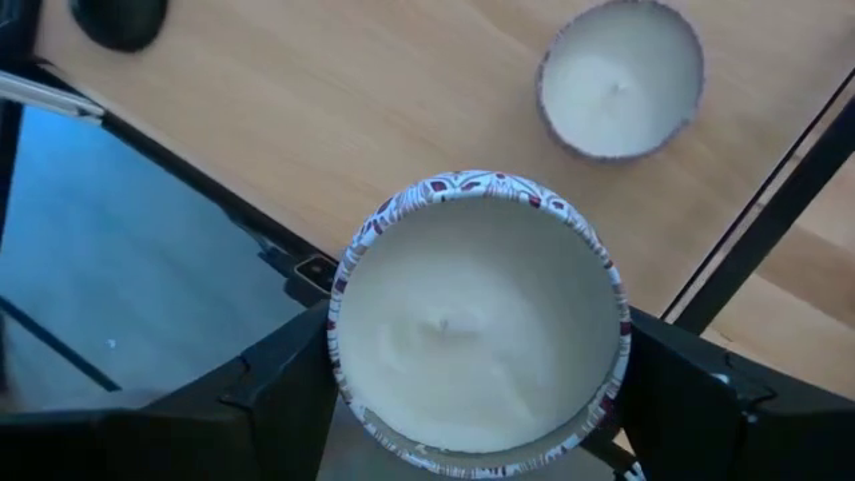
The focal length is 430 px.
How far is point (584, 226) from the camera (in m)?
0.081
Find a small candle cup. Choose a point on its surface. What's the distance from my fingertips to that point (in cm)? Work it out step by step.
Where the fingertips would meet: at (477, 314), depth ≈ 10.9 cm
Small candle cup: at (621, 66), depth ≈ 16.4 cm
Ahead = object depth - fingertip depth = 16.4 - 10.9 = 5.5 cm
Right of the fingertips ≈ 6.0 cm
Down from the fingertips ≈ -8.5 cm
Total distance = √(ahead² + right² + down²) = √(5.5² + 6.0² + (-8.5)²) = 11.8 cm
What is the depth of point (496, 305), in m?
0.092
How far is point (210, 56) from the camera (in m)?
0.245
